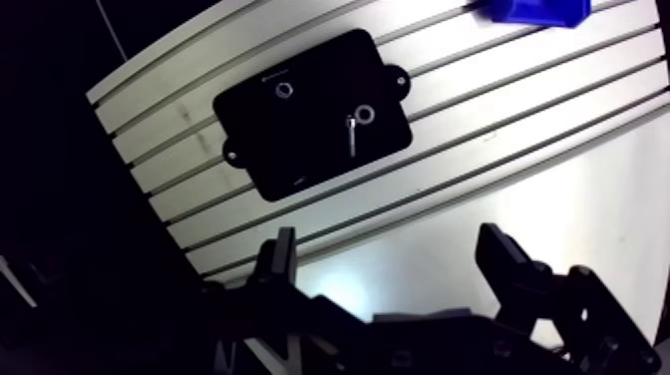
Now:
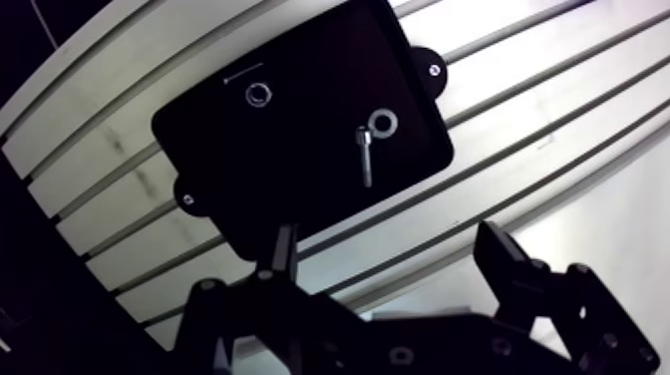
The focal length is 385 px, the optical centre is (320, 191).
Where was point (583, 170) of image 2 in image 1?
[525, 161]
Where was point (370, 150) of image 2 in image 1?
[354, 131]
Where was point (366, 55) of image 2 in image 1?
[355, 69]
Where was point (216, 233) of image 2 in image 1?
[249, 181]
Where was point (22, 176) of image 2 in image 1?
[109, 131]
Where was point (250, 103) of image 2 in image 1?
[278, 95]
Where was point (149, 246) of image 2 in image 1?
[199, 188]
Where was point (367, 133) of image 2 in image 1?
[353, 119]
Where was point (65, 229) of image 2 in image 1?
[136, 173]
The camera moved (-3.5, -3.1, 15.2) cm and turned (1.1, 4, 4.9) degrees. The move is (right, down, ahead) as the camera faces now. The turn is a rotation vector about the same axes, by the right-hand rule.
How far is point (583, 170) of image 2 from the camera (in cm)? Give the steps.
Same point in image 1: (525, 161)
Lens distortion: too large to triangulate
Depth by eye ≈ 32.9 cm
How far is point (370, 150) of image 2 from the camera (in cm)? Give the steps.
Same point in image 1: (354, 131)
Lens distortion: small
Corrected for the turn = (354, 131) rotated by (-1.1, -4, -4.9) degrees = (322, 137)
Disparity in x = 322 - 370 = -48 px
Pixels from centre = 322 - 320 = 2 px
Depth = (focal length * move right - pixels from centre * move ahead) / disparity = (385 * (-3.5) - 2 * 15.2) / (-48) = (-1347.5 - 30.4) / (-48) = -1377.9 / (-48) = 28.7 cm
